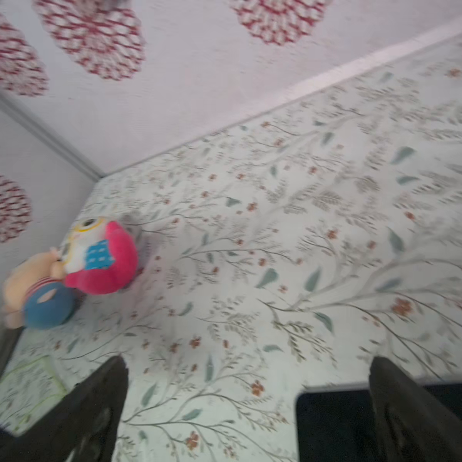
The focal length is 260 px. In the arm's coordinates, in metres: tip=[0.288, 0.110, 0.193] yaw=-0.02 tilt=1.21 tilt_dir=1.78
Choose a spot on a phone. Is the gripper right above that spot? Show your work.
Phone: at (335, 423)
Spot straight below the gripper: (359, 420)
Error right in the image ≈ -0.020 m
Error up in the image ≈ -0.002 m
Image right, in the arm's axes = (cos(yaw), sin(yaw)) = (cos(-0.02), sin(-0.02)) = (1.000, -0.020)
Image up, in the arm's axes = (-sin(yaw), cos(yaw)) = (0.020, 1.000)
Move = error right · image right + error up · image up = -0.020 · (1.000, -0.020) + (-0.002) · (0.020, 1.000) = (-0.020, -0.002) m
New position = tip + move = (0.288, 0.110) + (-0.020, -0.002) = (0.268, 0.108) m
Length of the move = √((-0.020)² + (-0.002)²) = 0.02010 m
Lined up (within 0.02 m)? 0.02010 ≥ 0.02, so no
